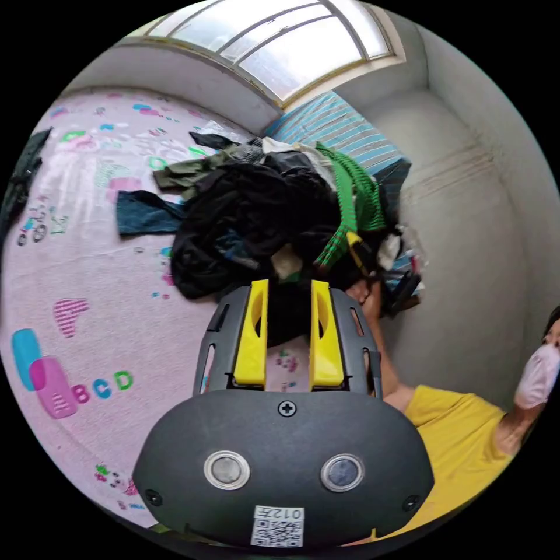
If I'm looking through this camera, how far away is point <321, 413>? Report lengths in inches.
1.7
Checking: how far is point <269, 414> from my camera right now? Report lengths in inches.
1.8
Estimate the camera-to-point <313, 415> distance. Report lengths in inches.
1.7
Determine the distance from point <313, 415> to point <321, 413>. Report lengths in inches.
0.1
